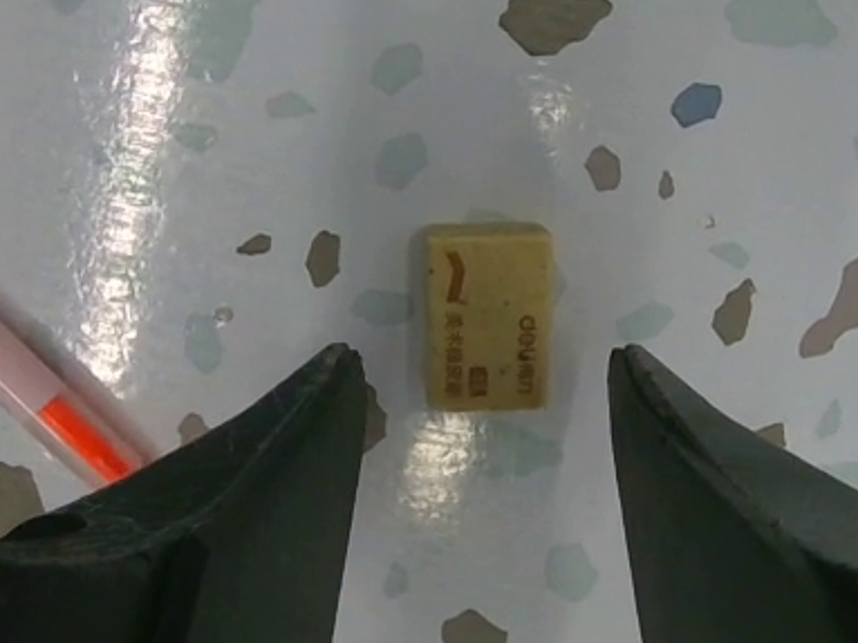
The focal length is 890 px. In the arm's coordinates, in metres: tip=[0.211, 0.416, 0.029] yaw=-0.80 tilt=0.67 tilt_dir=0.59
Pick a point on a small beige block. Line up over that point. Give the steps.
Small beige block: pixel (489, 269)
Where the gripper would land: (477, 354)
Offset right in the image ≈ 0.002 m
Offset up in the image ≈ 0.015 m
Image right, in the arm's axes = (cos(yaw), sin(yaw)) = (cos(-0.80), sin(-0.80)) = (0.697, -0.717)
Image up, in the arm's axes = (-sin(yaw), cos(yaw)) = (0.717, 0.697)
Move = offset right × image right + offset up × image up = 0.002 × (0.697, -0.717) + 0.015 × (0.717, 0.697) = (0.012, 0.009) m
Target = tip + move = (0.211, 0.416) + (0.012, 0.009) = (0.223, 0.425) m
Length of the move = √(0.012² + 0.009²) = 0.015 m
Already lined up (within 0.02 m)? 0.015 < 0.02, so yes
